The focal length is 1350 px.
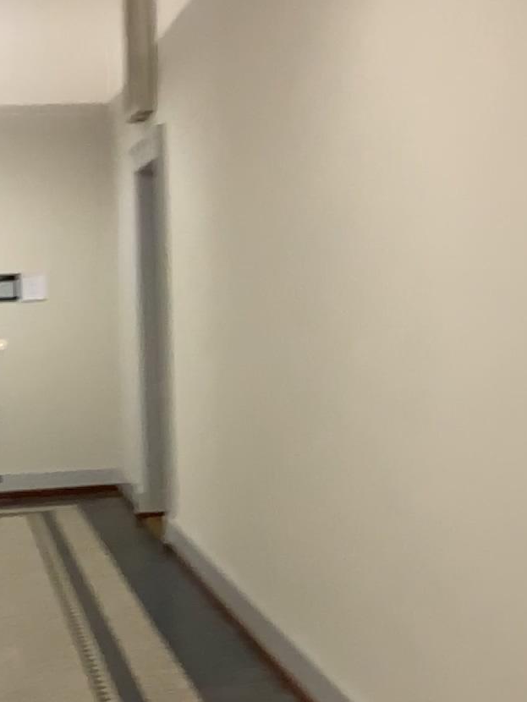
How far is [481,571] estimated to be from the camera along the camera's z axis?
11.1 ft

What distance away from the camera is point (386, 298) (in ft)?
13.4

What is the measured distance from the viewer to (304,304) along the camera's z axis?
504 centimetres

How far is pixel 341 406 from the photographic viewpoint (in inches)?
180

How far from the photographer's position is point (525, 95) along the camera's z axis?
10.00 ft

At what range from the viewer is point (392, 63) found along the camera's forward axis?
3.94 meters

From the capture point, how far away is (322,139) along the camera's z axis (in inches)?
186

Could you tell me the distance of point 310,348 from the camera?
495 cm
